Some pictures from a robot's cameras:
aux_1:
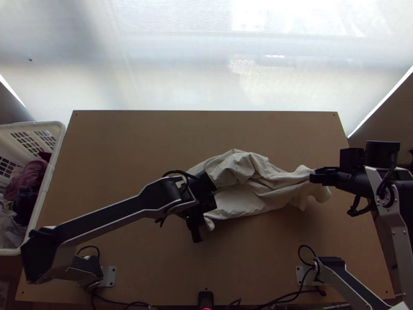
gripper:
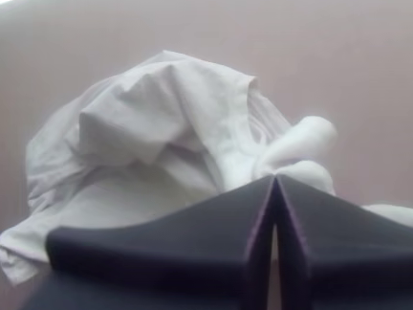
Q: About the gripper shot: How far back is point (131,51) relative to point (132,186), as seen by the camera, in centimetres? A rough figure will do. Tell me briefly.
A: 8 cm, approximately.
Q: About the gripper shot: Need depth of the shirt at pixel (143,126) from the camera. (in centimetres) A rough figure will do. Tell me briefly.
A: Looks like 32 cm.
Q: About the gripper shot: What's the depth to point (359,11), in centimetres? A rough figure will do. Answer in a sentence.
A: It's roughly 36 cm from the lens.
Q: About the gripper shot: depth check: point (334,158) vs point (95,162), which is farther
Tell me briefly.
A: point (95,162)
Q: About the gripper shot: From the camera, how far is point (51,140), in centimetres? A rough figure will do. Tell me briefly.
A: About 43 cm.
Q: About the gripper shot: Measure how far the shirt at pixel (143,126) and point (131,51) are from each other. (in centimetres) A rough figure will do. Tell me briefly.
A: Best guess: 20 cm.
